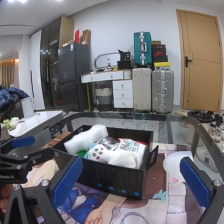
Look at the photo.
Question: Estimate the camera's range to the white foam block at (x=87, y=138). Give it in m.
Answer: 0.217 m

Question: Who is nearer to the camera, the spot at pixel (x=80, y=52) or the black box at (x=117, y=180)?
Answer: the black box at (x=117, y=180)

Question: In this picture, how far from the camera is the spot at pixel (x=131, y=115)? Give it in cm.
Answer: 60.2 cm

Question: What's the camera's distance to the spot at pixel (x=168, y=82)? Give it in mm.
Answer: 1606 mm

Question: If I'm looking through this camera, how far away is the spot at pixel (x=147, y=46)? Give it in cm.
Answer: 163.8 cm

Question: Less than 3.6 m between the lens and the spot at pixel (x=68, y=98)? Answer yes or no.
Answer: yes

